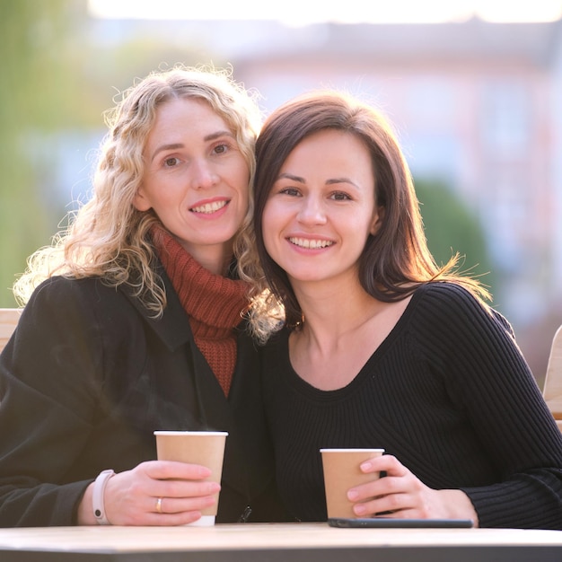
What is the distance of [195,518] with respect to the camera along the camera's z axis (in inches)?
73.3

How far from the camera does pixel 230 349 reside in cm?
270

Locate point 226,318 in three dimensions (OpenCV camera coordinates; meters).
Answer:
(-0.15, 0.10, 2.64)

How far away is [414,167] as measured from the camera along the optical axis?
79.6 ft

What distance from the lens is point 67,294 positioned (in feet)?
7.95

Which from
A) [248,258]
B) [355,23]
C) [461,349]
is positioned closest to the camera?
[461,349]

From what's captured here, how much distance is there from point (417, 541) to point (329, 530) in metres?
0.33

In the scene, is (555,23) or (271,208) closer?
(271,208)

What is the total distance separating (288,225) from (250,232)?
0.22m

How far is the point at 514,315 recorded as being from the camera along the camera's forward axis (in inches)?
949

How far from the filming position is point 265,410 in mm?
2670

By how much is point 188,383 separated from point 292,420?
292 millimetres

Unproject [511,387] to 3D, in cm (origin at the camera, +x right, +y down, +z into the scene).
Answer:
(54, 25, 225)

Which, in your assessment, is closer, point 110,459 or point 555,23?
point 110,459

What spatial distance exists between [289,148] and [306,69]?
98.9ft

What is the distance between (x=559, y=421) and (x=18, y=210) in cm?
914

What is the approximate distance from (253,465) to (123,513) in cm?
68

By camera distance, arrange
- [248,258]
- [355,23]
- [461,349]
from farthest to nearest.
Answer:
[355,23]
[248,258]
[461,349]

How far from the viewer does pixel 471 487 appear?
2.17 m

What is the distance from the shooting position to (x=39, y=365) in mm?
2320

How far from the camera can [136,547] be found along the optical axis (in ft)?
4.15

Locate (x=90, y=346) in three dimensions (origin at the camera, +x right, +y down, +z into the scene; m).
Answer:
(-0.48, 0.17, 2.39)

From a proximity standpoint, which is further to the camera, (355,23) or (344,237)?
(355,23)
